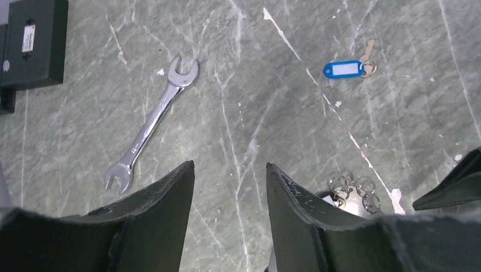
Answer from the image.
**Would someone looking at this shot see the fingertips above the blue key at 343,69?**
No.

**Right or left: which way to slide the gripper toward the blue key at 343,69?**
The blue key at 343,69? right.

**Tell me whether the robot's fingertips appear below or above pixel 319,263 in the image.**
The robot's fingertips appear above pixel 319,263 in the image.

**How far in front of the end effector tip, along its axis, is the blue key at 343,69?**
Something like 18 centimetres.

